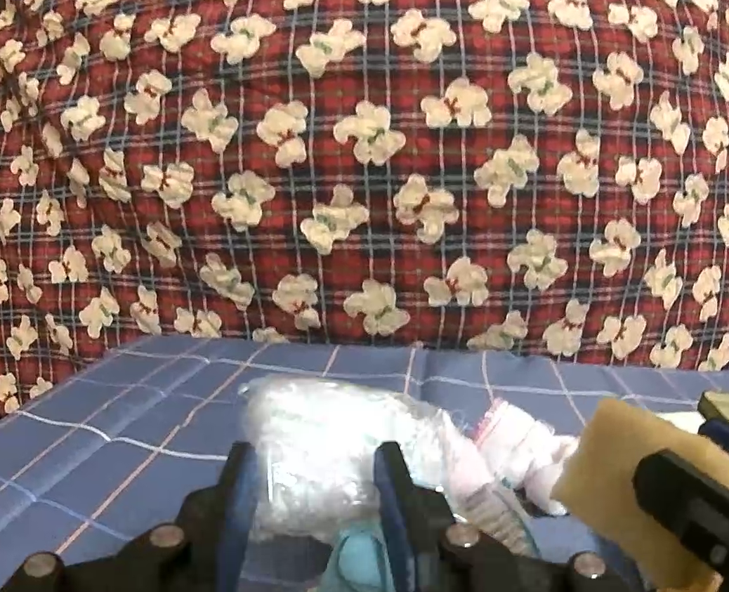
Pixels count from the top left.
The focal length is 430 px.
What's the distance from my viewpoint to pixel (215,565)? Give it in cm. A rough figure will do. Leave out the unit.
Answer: 6
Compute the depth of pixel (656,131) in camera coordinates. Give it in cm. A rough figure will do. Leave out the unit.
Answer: 42
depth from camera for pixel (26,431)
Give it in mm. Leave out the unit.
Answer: 278
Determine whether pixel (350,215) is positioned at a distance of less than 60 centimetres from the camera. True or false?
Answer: True.
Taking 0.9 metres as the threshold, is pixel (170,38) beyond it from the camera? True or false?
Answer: False.
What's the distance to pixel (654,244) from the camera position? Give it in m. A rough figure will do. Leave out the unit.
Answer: 0.46
